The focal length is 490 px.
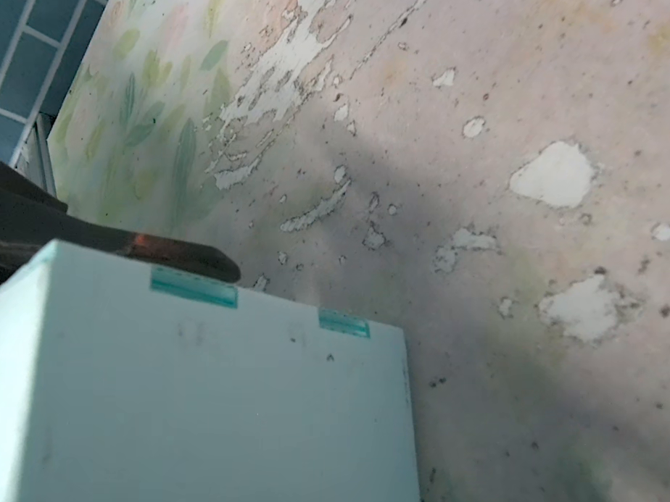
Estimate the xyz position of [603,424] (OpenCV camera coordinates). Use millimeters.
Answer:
(63, 38, 113)

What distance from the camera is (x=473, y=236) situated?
14.8 cm

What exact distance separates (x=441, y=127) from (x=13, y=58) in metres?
0.548

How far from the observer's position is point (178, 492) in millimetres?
85

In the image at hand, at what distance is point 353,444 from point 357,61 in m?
0.145

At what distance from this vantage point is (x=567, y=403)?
11.9cm

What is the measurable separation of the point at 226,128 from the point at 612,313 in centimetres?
20.8

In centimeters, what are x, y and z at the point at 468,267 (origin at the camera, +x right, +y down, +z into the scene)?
(4.0, 0.5, 14.7)

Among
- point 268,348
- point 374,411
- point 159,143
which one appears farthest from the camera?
point 159,143

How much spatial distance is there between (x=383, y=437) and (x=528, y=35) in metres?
0.120

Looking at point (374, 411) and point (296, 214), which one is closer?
point (374, 411)

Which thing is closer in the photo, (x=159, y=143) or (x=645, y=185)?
(x=645, y=185)

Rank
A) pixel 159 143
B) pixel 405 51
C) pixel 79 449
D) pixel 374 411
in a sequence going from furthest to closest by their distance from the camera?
pixel 159 143 → pixel 405 51 → pixel 374 411 → pixel 79 449

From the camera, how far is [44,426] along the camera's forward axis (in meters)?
0.073

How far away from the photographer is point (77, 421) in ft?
0.253

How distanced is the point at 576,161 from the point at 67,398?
12.9cm

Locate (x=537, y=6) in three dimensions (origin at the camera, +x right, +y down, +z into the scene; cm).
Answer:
(6.2, -7.0, 15.2)

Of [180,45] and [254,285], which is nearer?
[254,285]

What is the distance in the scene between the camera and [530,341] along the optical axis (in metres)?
0.129

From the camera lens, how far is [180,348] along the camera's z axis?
94 mm

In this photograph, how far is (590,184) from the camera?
12.9cm

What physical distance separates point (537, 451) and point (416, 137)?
0.330ft

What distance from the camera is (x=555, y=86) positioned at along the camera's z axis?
0.142 meters
